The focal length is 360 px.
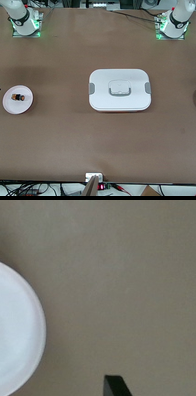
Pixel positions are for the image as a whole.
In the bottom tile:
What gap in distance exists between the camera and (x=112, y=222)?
17.11 inches

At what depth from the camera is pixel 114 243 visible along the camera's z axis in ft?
1.445

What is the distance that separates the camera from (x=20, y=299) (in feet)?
1.384

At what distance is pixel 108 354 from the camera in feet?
1.529

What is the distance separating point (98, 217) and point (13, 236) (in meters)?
0.106

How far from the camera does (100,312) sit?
45.3 cm

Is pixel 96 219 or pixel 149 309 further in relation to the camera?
pixel 149 309

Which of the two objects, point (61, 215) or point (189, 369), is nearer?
point (61, 215)

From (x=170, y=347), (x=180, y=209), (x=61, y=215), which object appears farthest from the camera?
(x=170, y=347)

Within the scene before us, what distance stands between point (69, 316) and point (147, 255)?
122 millimetres

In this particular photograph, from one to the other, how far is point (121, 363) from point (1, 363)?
15.0 centimetres

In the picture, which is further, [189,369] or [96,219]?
[189,369]

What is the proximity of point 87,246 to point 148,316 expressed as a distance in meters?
0.117

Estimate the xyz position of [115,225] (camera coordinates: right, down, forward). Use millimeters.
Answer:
(21, -88, 436)

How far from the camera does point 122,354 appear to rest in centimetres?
47.0

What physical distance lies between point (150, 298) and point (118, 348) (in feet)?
0.244

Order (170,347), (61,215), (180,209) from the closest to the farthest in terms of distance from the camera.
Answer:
(61,215)
(180,209)
(170,347)

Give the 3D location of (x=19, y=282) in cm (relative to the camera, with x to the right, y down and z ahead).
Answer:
(-9.3, -1.7, 41.5)

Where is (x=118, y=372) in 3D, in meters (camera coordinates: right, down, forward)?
(0.023, 0.093, 0.474)

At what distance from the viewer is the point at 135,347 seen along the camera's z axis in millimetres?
471

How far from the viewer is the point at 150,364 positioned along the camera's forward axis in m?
0.480

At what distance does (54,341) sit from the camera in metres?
0.449

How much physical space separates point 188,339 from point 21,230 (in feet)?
0.817
